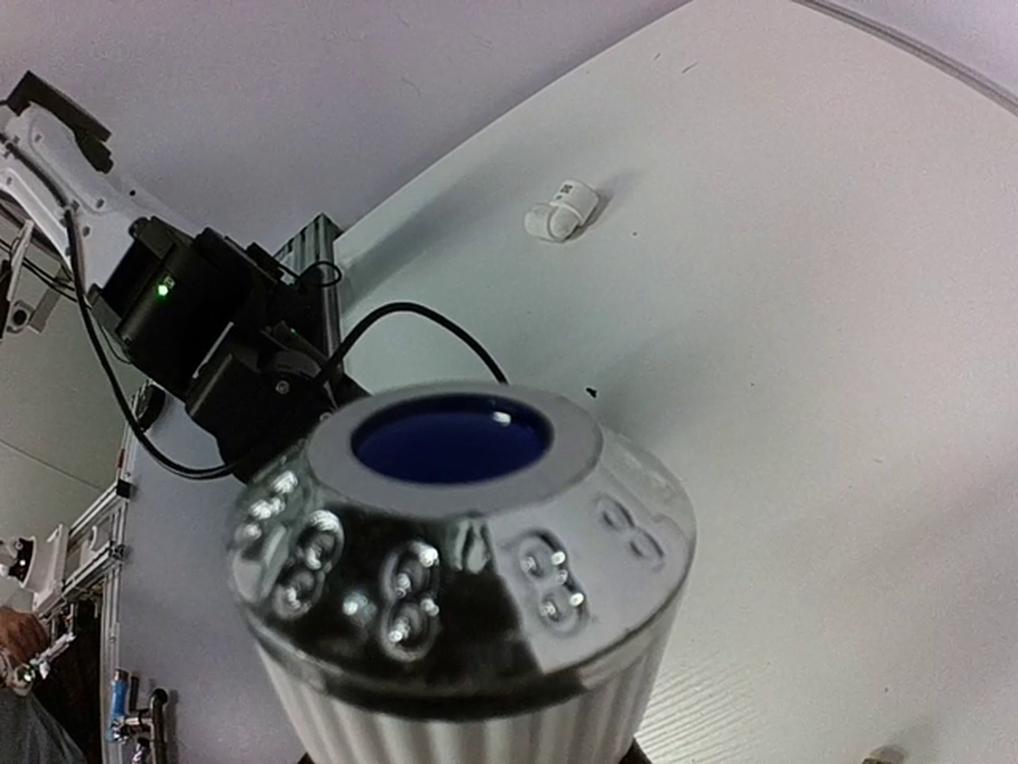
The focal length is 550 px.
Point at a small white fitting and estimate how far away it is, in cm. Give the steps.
Pixel: (560, 209)
Opposite edges: (552, 200), (578, 232)
Apparent size = √((578 - 552)² + (232 - 200)²) = 41 px
Real size ≈ 3.8 cm
Depth = focal length × real size / apparent size = 550 × 3.8 / 41 = 51.0 cm
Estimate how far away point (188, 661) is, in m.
0.51
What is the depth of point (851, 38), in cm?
42.9
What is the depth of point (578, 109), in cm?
60.1
